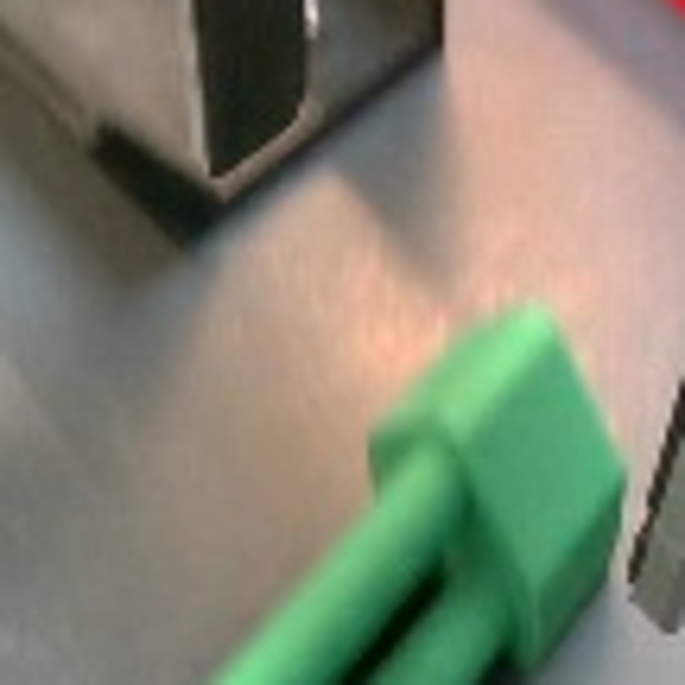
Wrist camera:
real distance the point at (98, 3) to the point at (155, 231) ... 7 cm.
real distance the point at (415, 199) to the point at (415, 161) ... 1 cm.
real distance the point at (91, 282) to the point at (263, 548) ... 8 cm.
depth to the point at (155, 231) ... 25 cm.
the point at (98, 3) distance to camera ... 29 cm.
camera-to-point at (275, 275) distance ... 24 cm.
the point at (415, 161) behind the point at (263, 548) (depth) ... 6 cm.
